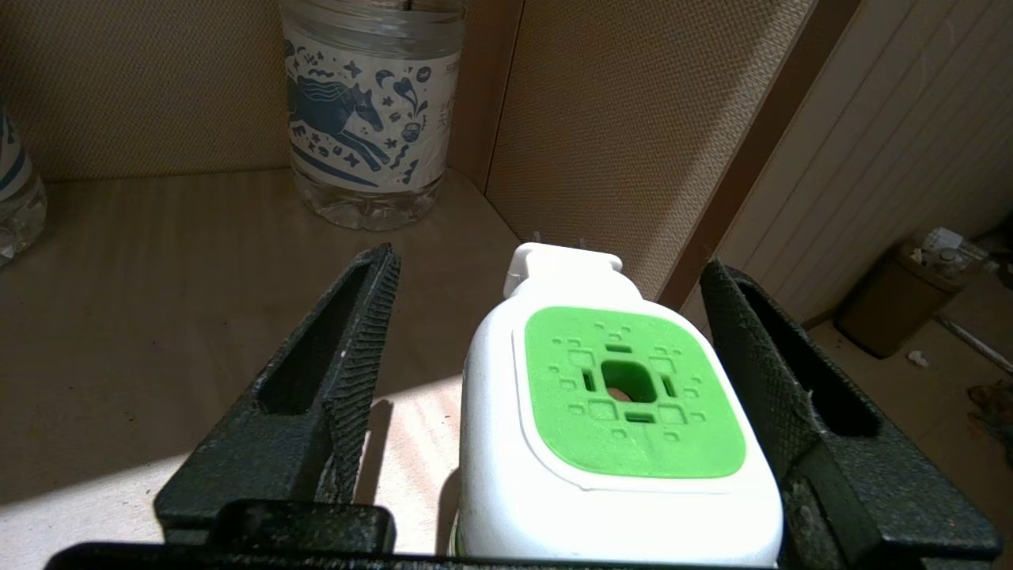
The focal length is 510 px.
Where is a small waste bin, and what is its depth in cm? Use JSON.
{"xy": [902, 291], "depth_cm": 130.9}
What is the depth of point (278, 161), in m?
0.25
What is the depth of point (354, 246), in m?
0.22
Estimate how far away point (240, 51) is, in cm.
20.9
